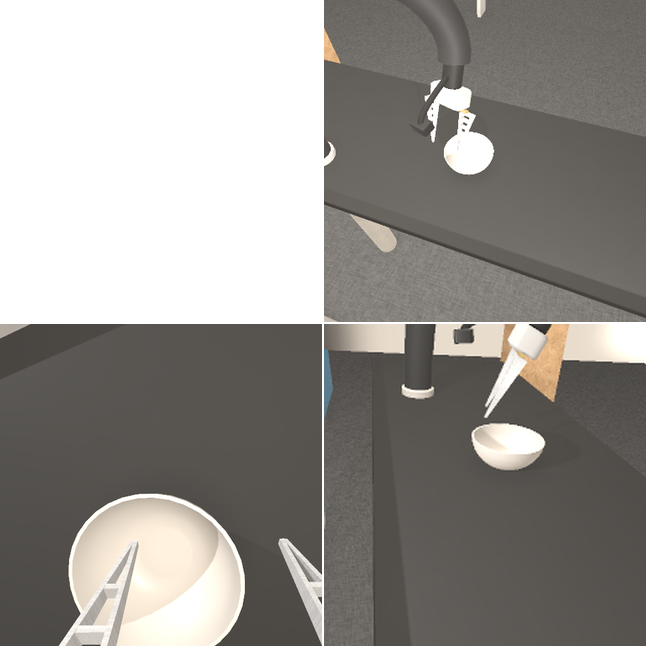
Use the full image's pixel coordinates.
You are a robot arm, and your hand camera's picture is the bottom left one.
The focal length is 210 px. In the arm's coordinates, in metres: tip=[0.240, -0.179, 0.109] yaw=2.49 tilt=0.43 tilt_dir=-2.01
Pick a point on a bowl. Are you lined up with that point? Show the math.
Bowl: at (167, 572)
Spot straight below the gripper: (208, 518)
Offset right in the picture ≈ -0.042 m
Offset up in the picture ≈ -0.067 m
Picture right, in the arm's axes = (cos(yaw), sin(yaw)) = (cos(2.49), sin(2.49)) = (-0.795, 0.606)
Picture up, in the arm's axes = (-sin(yaw), cos(yaw)) = (-0.606, -0.795)
Move = offset right × picture right + offset up × picture up = -0.042 × (-0.795, 0.606) + (-0.067) × (-0.606, -0.795) = (0.074, 0.028) m
New position = tip + move = (0.240, -0.179) + (0.074, 0.028) = (0.314, -0.151) m
Length of the move = √(0.074² + 0.028²) = 0.079 m
Lined up (within 0.02 m)? 0.079 ≥ 0.02, so no
